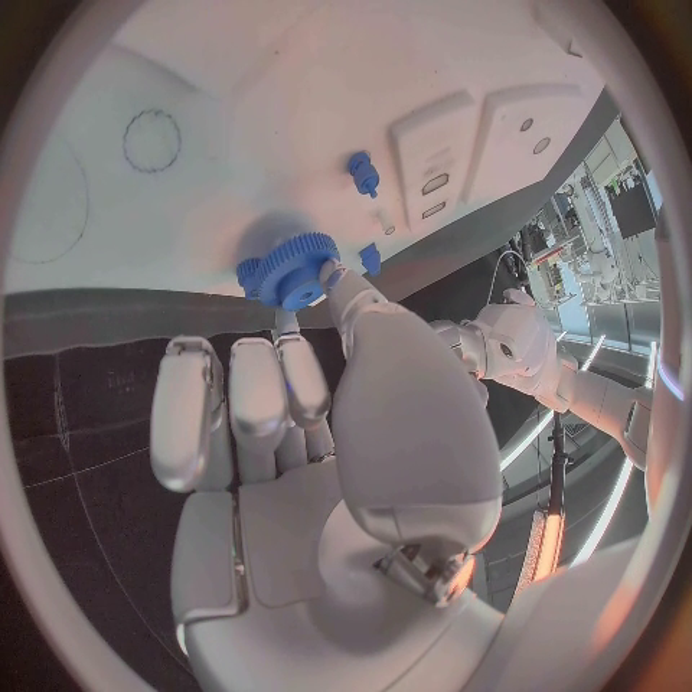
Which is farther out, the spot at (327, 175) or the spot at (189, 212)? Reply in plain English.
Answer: The spot at (327, 175) is the farther one.
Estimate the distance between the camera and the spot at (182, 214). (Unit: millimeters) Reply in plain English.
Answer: It's 72 mm away.
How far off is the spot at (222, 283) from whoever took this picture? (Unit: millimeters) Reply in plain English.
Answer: 147 mm, roughly.
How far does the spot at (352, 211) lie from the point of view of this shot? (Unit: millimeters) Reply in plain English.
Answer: I'd estimate 137 mm.
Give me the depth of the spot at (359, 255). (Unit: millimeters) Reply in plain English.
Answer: 217 mm, roughly.
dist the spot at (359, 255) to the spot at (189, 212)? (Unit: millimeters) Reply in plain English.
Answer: Around 177 mm, point to point.
